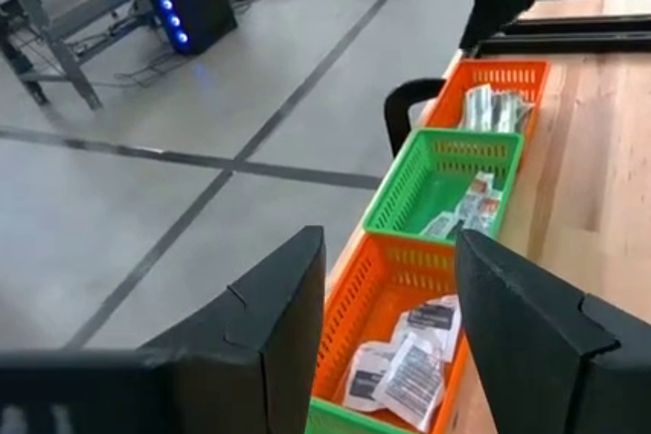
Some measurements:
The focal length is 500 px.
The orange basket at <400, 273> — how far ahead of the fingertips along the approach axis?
28.3 centimeters.
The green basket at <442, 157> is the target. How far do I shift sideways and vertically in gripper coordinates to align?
In gripper coordinates, pointing the fingers straight at the green basket at <442, 157> calls for a shift of 8.0 centimeters right and 11.4 centimeters down.
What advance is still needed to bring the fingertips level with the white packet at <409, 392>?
Close to 17.9 centimeters.
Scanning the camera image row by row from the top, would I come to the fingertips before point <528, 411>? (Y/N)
Y.
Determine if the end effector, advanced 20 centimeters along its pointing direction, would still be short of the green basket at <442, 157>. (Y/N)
Y.
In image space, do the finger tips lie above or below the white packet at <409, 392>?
The finger tips appear above the white packet at <409, 392> in the picture.
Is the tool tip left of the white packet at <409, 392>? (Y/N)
Y.
